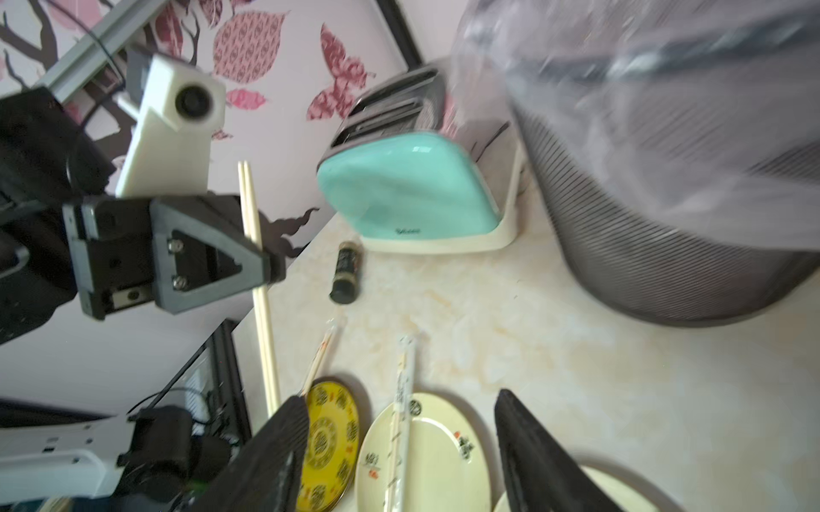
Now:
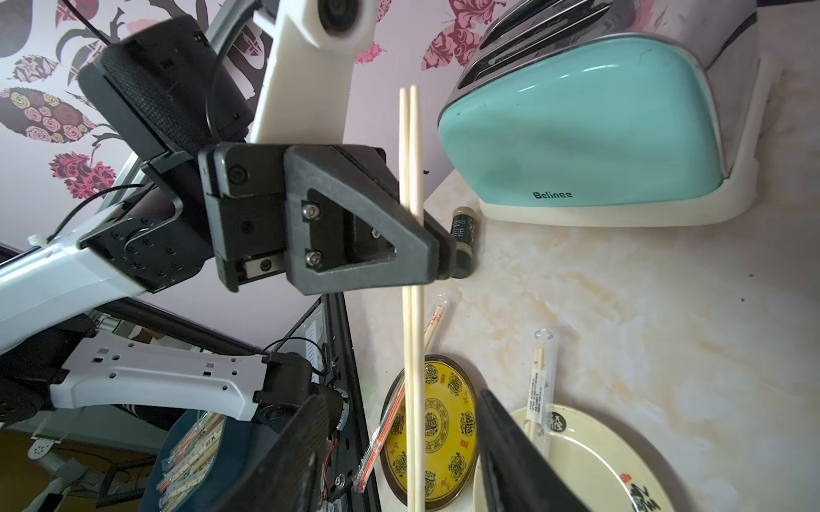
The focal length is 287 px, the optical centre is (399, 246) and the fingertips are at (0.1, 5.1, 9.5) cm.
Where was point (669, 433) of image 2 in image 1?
[480, 394]
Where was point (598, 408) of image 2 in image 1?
[442, 389]
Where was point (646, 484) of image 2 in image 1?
[467, 434]
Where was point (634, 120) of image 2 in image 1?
[442, 183]
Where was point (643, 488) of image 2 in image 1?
[466, 437]
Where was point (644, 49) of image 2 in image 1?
[439, 143]
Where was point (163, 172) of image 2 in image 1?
[4, 223]
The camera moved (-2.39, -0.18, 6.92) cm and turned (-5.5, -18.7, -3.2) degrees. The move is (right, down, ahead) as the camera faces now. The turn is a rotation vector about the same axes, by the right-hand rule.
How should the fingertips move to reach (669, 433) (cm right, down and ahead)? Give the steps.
Match in image 1: (480, 394)
Lens distortion: small
With the camera's turn undone = (480, 394) rotated by (5.5, 18.7, 3.2) degrees = (579, 388)
Disparity in x = 579 - 669 = -90 px
Pixels from centre = 579 - 399 = 180 px
Depth = (focal length · move right - pixels from centre · move ahead) / disparity = (287 · (-2.39) - 180 · 6.92) / (-90) = (-685.93 - 1245.6) / (-90) = -1931.53 / (-90) = 21.5 cm
Right of the camera ≈ 20.2 cm
Down from the camera ≈ 13.0 cm
Offset = (right, down, depth) - fingertips = (20.2, 13.0, 21.5) - (0.1, 5.1, 9.5) = (20.1, 7.9, 12.0) cm
Between the fingers? no
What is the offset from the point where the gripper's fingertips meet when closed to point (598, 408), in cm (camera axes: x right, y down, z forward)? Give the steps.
Match in image 1: (442, 389)
Lens distortion: small
With the camera's turn undone = (442, 389) rotated by (5.5, 18.7, 3.2) degrees = (534, 374)
Disparity in x = 534 - 598 = -64 px
Pixels from centre = 534 - 399 = 135 px
Depth = (focal length · move right - pixels from centre · move ahead) / disparity = (287 · (-2.39) - 135 · 6.92) / (-64) = (-685.93 - 934.2) / (-64) = -1620.13 / (-64) = 25.3 cm
Right of the camera ≈ 17.6 cm
Down from the camera ≈ 13.4 cm
Offset = (right, down, depth) - fingertips = (17.6, 13.4, 25.3) - (0.1, 5.1, 9.5) = (17.5, 8.3, 15.8) cm
Between the fingers? no
